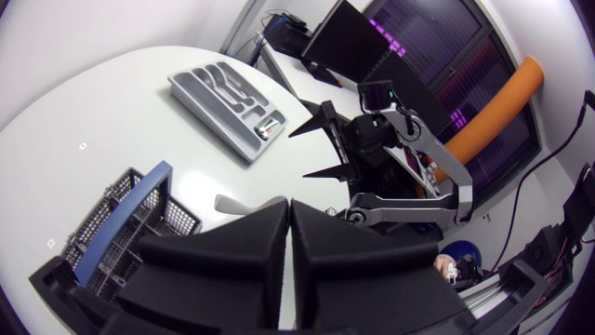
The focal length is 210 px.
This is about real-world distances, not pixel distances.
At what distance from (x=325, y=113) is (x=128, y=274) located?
1.530ft

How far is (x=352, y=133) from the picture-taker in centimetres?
35.9

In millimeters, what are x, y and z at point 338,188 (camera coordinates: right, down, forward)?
(184, 133, 747)

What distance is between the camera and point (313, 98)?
112.5cm

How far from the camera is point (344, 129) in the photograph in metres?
0.37

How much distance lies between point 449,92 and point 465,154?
81.4 centimetres

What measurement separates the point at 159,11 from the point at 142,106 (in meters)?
0.43

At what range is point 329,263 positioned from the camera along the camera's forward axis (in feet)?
0.13

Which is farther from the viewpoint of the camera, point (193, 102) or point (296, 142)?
point (296, 142)

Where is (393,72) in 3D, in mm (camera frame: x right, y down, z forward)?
(839, -637, 1448)

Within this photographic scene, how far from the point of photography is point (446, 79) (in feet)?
6.07

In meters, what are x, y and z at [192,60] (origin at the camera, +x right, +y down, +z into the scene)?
(-0.384, -0.368, 0.726)

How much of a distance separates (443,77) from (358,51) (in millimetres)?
1431

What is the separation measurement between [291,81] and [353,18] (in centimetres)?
57.4

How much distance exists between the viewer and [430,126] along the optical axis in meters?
1.54

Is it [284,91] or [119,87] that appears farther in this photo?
[284,91]

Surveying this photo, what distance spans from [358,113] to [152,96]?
127.7 centimetres

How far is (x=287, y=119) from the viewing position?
770mm

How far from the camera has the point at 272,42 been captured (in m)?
1.27

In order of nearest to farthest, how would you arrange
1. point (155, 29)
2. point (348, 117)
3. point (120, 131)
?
point (120, 131)
point (155, 29)
point (348, 117)

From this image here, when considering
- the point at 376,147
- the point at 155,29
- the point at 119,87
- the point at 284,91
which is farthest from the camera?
the point at 284,91

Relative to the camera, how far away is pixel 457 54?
164.1 centimetres
